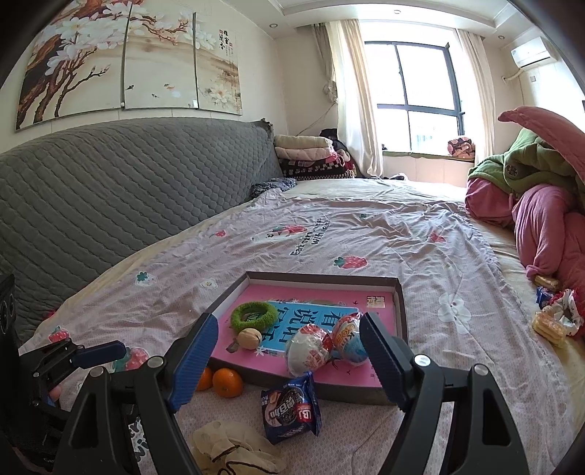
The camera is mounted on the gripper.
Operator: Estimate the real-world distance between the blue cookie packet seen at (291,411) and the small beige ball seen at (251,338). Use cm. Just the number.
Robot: 13.3
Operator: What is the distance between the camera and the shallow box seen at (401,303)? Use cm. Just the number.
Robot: 30.8
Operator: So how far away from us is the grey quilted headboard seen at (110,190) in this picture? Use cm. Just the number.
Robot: 59.9
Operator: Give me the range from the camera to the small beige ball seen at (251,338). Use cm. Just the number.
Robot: 28.8
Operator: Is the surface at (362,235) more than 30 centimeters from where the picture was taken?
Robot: Yep
